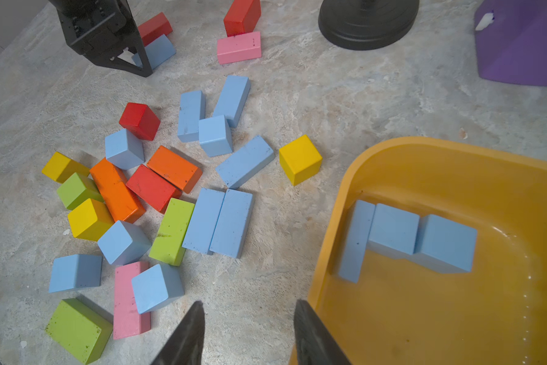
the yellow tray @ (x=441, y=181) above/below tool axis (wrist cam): 2.1cm up
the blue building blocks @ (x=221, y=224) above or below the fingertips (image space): above
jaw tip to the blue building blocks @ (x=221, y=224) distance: 11.5cm
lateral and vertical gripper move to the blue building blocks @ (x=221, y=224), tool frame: 3.0cm left and 3.1cm down
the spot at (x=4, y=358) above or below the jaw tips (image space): below
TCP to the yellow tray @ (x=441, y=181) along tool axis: 8.8cm
